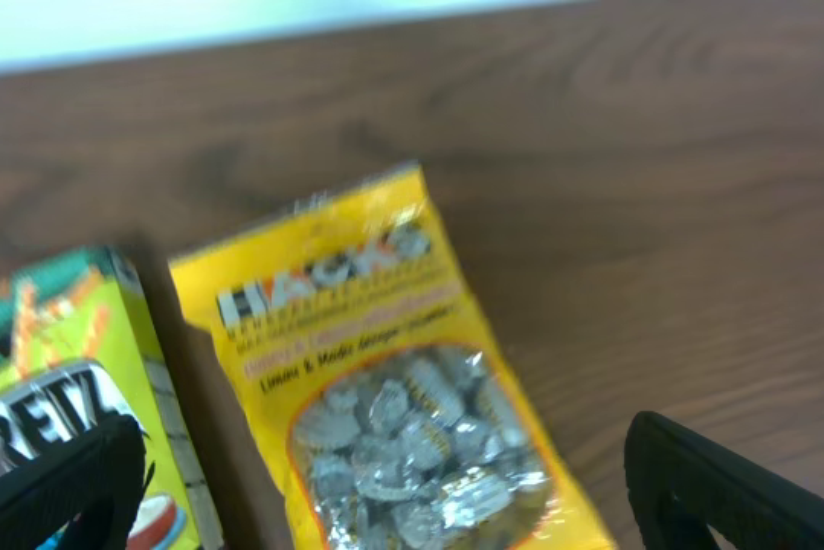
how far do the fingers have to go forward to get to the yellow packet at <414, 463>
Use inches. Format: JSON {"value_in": 2.4}
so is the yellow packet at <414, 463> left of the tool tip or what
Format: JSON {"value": false}
